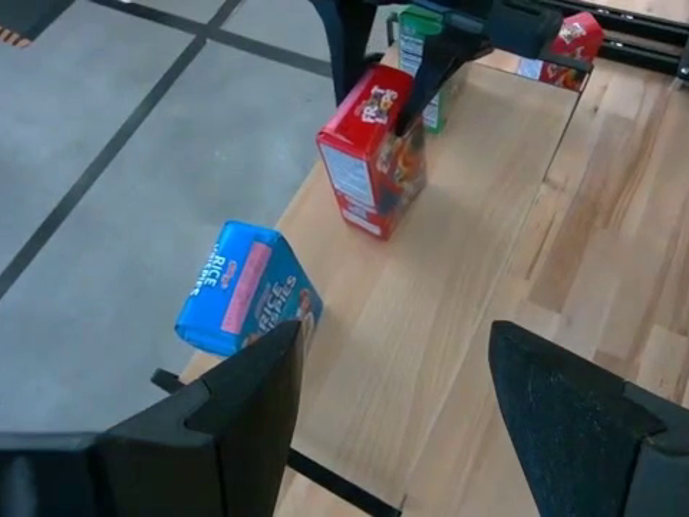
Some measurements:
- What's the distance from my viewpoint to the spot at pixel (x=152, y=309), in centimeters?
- 150 centimeters
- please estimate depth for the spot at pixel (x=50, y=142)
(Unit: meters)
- 1.86 meters
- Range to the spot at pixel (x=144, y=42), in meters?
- 2.04 meters
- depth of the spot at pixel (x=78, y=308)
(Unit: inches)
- 61 inches
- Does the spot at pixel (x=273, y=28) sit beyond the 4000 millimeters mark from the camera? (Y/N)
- N
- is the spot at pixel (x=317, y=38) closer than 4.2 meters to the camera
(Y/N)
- Y
